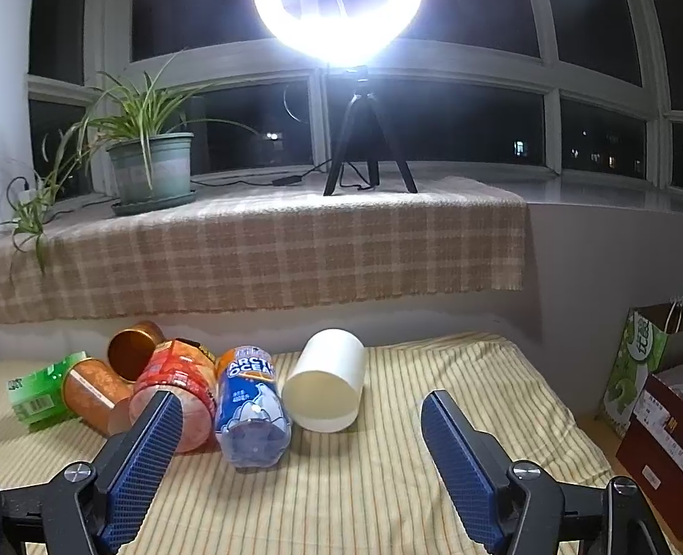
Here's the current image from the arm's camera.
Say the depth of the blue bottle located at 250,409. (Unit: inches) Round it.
11 inches
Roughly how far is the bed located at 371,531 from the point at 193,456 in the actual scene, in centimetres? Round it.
18 centimetres
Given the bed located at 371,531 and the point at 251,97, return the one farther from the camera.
the point at 251,97
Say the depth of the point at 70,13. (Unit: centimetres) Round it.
75 centimetres
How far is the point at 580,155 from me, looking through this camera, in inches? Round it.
48 inches
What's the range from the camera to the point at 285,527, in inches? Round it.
9 inches
